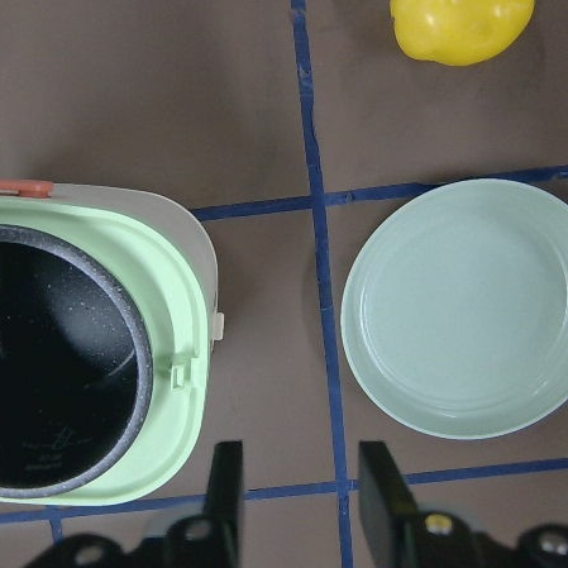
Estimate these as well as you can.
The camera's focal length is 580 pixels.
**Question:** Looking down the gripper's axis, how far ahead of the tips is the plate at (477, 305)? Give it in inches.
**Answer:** 11.4 in

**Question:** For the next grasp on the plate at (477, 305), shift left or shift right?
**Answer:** right

